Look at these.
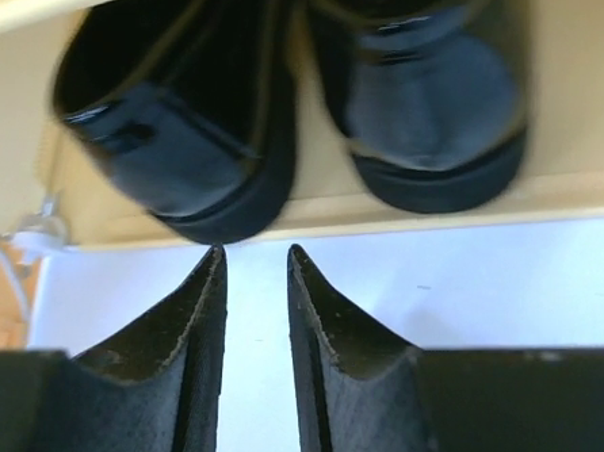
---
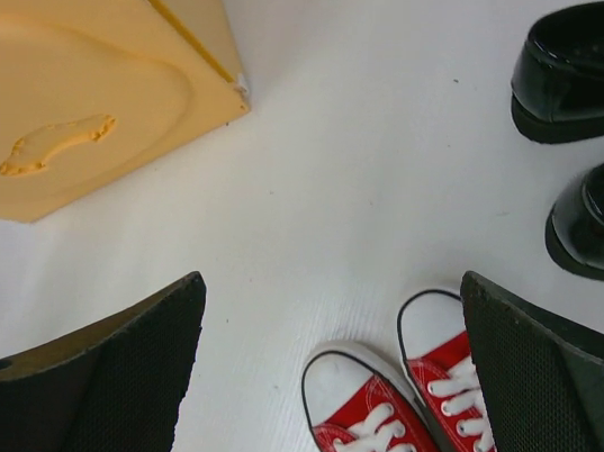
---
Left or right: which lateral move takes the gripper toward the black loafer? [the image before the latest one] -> Left
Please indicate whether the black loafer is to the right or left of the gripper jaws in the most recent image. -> Right
